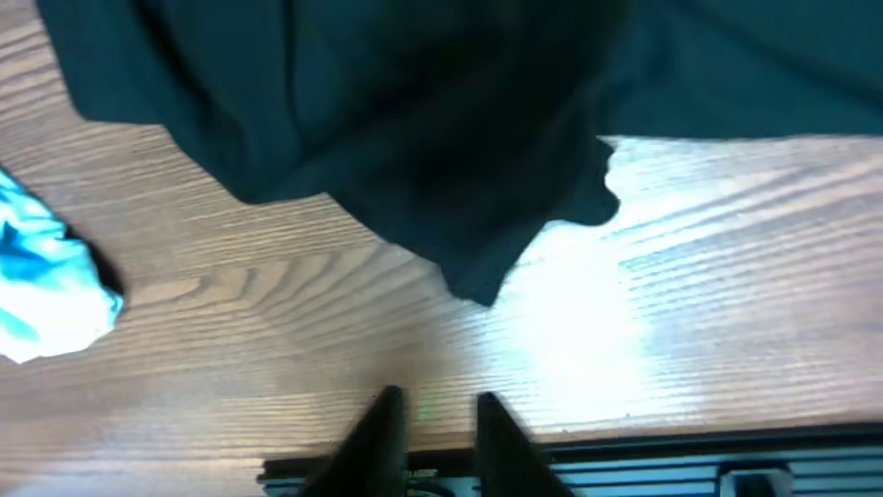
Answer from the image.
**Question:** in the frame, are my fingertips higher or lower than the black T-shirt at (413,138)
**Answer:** Lower

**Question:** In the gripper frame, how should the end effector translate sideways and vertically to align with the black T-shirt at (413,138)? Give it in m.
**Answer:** 0.015 metres left, 0.022 metres up

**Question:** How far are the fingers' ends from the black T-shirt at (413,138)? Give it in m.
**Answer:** 0.163 metres

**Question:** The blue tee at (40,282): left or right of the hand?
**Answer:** Left

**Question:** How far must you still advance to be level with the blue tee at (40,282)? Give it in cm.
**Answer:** 16.6 centimetres

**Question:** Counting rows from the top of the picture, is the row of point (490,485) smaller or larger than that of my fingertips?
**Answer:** Larger

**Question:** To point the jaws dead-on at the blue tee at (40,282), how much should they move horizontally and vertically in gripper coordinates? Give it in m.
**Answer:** 0.249 metres left, 0.067 metres down

